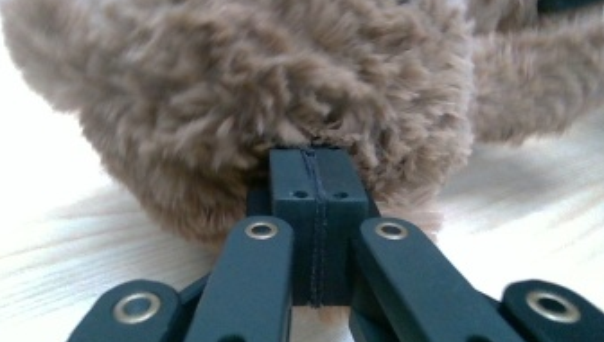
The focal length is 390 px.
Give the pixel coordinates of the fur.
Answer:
[257,76]

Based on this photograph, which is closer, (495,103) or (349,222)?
(349,222)

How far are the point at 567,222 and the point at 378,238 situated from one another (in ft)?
0.602

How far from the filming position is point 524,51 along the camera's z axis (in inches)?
7.04

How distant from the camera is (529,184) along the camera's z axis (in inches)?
8.82

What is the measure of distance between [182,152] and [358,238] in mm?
50

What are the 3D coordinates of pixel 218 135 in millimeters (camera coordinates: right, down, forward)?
(-21, -9, 98)

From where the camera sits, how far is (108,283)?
15.3cm

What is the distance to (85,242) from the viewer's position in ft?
0.533

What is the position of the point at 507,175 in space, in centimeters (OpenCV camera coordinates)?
(11.6, 0.3, 22.7)

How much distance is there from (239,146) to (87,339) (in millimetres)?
59

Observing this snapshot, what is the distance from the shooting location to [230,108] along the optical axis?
9.6 cm

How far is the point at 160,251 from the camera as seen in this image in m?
0.166

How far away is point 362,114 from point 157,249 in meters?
0.112

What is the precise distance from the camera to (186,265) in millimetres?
163

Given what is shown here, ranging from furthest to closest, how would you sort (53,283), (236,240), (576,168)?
(576,168) → (53,283) → (236,240)

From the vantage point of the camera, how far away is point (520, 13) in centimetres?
19.1

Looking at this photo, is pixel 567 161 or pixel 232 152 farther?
pixel 567 161
